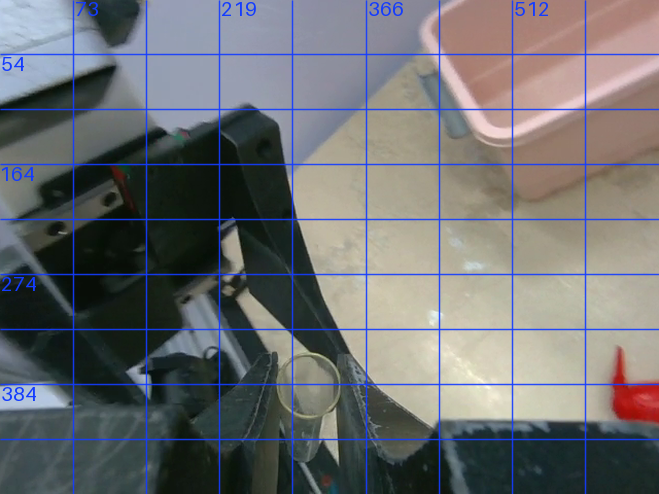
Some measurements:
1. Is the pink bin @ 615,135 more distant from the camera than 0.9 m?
no
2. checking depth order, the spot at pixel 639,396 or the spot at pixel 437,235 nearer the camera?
The spot at pixel 639,396 is closer.
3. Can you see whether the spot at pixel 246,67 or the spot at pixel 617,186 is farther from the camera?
Farther: the spot at pixel 246,67
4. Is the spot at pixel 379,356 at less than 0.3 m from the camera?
no
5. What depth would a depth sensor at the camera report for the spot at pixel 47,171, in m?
The depth is 0.136 m.
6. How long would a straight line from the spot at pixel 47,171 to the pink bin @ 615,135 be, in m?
About 0.455 m.
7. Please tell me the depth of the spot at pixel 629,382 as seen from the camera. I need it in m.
It's 0.380 m away.
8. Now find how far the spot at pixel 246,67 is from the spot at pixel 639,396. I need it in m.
About 0.553 m apart.
